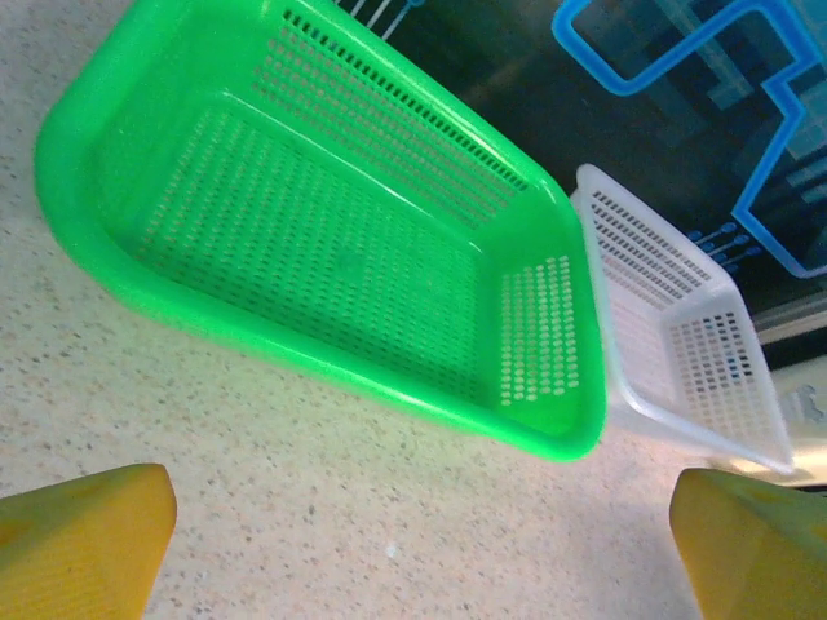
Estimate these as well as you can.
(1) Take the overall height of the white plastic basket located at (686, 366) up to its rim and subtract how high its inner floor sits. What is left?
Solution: 3.9 inches
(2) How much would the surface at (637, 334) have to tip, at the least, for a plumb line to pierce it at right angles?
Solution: 1 deg
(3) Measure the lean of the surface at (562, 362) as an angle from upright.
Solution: 8 deg
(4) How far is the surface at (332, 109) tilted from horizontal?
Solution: 81 deg
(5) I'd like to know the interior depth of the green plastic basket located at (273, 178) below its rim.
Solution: 3.6 inches
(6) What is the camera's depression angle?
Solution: 44 deg
